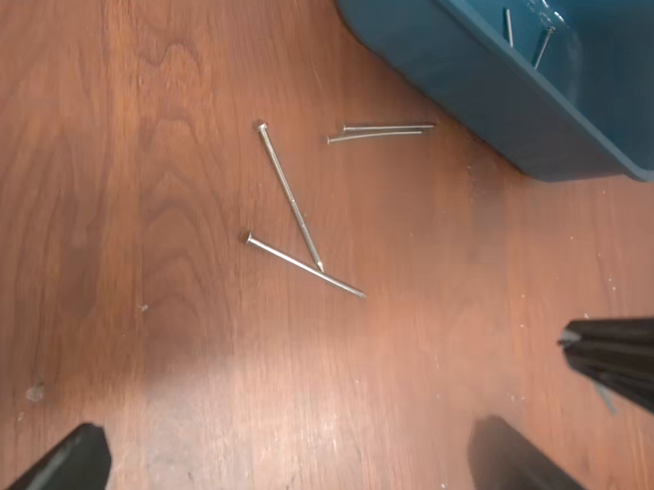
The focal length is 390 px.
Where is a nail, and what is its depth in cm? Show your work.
Pixel: (262, 128)
Edges: (260, 123), (318, 267)
Apparent span = √((318 - 260)² + (267 - 123)²) = 155 px
Real span ≈ 7.4 cm
Distance from the camera = focal length × real span / apparent span = 390 × 7.4 / 155 = 18.6 cm
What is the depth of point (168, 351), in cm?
16.1
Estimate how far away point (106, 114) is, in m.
0.160
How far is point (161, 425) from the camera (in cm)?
15.6
